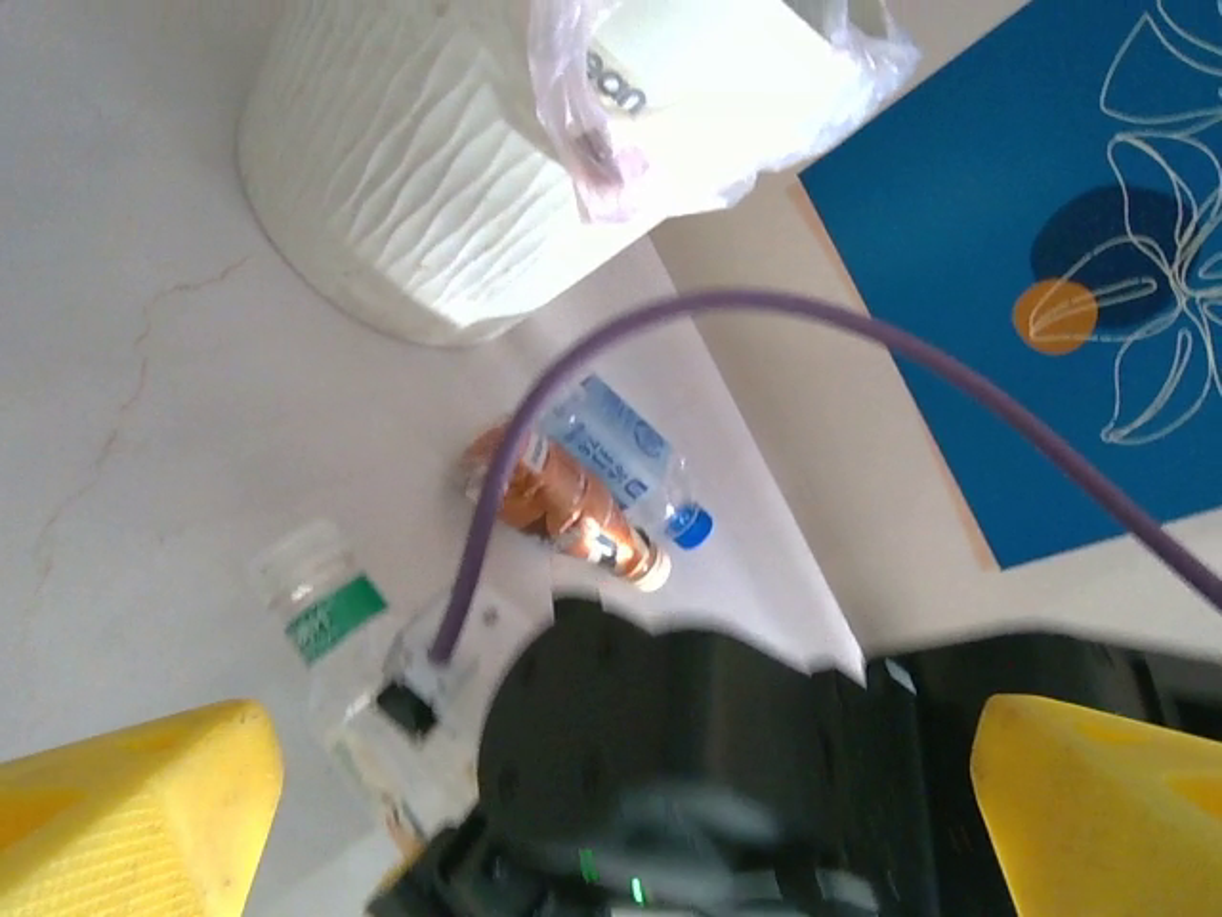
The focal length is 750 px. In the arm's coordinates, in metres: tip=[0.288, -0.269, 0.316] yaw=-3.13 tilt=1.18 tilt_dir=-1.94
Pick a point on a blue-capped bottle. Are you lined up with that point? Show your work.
Blue-capped bottle: pixel (596, 425)
Going straight down, the gripper lands at: (94, 878)
Error right in the picture: about 0.190 m
Error up in the picture: about 0.266 m
Picture right, in the arm's axes = (cos(yaw), sin(yaw)) = (cos(-3.13), sin(-3.13)) = (-1.000, -0.012)
Picture up, in the arm's axes = (-sin(yaw), cos(yaw)) = (0.012, -1.000)
Move = error right * picture right + error up * picture up = 0.190 * (-1.000, -0.012) + 0.266 * (0.012, -1.000) = (-0.187, -0.268) m
New position = tip + move = (0.288, -0.269) + (-0.187, -0.268) = (0.101, -0.537) m
Distance to move = sqrt((-0.187)^2 + (-0.268)^2) = 0.327 m
Lined up (within 0.02 m)? 0.327 >= 0.02, so no
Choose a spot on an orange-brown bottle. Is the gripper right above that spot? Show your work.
Orange-brown bottle: pixel (558, 501)
Going straight down, the gripper lands at: (94, 878)
Error right in the picture: about 0.162 m
Error up in the picture: about 0.198 m
Picture right, in the arm's axes = (cos(yaw), sin(yaw)) = (cos(-3.13), sin(-3.13)) = (-1.000, -0.012)
Picture up, in the arm's axes = (-sin(yaw), cos(yaw)) = (0.012, -1.000)
Move = error right * picture right + error up * picture up = 0.162 * (-1.000, -0.012) + 0.198 * (0.012, -1.000) = (-0.160, -0.200) m
New position = tip + move = (0.288, -0.269) + (-0.160, -0.200) = (0.128, -0.469) m
Distance to move = sqrt((-0.160)^2 + (-0.200)^2) = 0.256 m
Lined up (within 0.02 m)? 0.256 >= 0.02, so no
